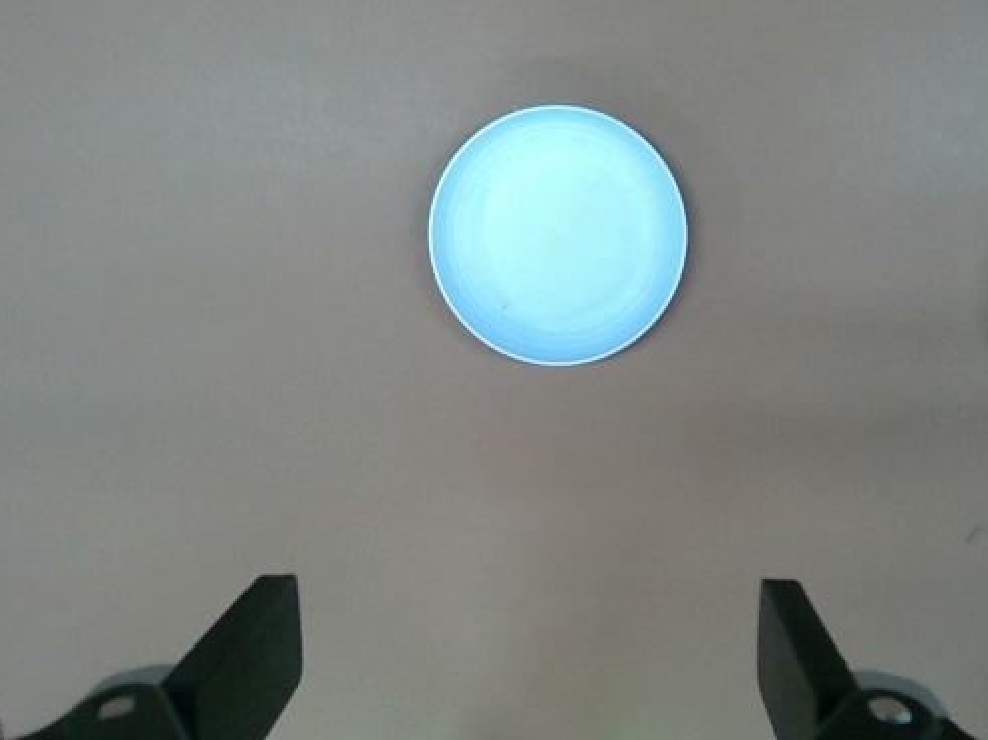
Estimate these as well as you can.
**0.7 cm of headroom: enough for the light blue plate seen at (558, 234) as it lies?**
no

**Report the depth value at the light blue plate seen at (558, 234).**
61.2 cm

